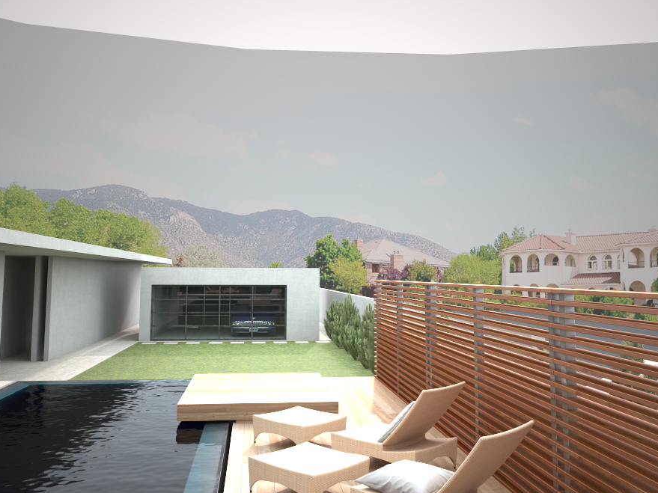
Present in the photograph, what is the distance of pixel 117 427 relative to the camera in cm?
812

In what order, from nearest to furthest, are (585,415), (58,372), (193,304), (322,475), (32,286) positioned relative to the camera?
(585,415)
(322,475)
(58,372)
(32,286)
(193,304)

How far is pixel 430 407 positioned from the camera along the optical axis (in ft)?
20.2

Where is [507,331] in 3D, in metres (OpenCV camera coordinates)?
(2.54, 1.20, 9.53)

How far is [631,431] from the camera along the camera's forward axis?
13.7 feet

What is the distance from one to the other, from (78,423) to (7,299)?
13031 millimetres

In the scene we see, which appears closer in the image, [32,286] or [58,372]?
[58,372]

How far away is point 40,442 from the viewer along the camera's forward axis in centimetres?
740

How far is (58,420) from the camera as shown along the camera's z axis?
846cm

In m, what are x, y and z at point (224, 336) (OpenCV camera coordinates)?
(-4.01, 3.42, 25.54)

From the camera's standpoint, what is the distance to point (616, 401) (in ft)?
13.9

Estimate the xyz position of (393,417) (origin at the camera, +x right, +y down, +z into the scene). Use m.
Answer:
(0.83, 2.21, 8.71)

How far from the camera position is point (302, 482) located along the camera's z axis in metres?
5.30

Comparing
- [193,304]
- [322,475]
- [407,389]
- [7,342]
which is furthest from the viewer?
[193,304]

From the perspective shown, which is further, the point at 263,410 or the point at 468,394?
the point at 263,410

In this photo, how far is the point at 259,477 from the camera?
5.65 m

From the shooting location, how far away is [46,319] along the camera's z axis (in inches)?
746

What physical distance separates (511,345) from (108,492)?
368 centimetres

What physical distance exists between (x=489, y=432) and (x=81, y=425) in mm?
4930

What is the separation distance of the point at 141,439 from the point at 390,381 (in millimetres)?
4559

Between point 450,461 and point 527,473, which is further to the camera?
point 450,461

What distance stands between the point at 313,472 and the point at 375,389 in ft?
18.3

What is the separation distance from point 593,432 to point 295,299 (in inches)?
846
